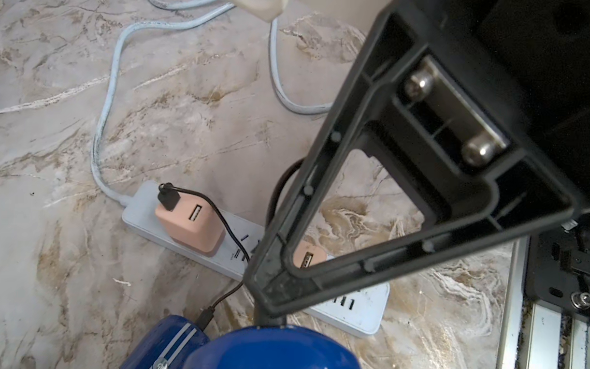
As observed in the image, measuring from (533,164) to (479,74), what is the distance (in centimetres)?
2.3

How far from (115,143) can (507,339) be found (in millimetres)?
403

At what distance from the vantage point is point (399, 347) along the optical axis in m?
0.249

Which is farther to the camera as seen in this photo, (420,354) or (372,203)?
(372,203)

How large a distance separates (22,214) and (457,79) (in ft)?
1.233

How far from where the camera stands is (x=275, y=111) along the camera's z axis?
37.2 centimetres

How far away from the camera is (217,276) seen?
27.3cm

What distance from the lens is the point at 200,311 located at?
258 mm

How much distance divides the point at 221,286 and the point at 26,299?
0.557ft

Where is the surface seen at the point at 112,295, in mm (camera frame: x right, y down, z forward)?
(-158, 90, 262)

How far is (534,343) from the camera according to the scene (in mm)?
254

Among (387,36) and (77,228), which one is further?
(77,228)

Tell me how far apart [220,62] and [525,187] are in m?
0.386

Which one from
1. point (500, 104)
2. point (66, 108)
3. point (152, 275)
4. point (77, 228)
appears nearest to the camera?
point (500, 104)

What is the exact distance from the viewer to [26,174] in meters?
0.321

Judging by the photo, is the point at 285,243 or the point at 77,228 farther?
the point at 77,228

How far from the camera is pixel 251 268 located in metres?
0.084

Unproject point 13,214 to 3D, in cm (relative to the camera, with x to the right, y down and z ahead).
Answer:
(-27.5, 2.7, 29.8)

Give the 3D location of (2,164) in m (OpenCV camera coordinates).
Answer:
(-0.309, -0.020, 0.328)

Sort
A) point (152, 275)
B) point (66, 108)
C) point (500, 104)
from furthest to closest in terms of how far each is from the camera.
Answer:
point (66, 108) → point (152, 275) → point (500, 104)

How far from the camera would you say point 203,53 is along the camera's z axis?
41.7 cm

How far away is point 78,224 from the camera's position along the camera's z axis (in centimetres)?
29.5

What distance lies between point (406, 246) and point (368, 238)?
0.216 m
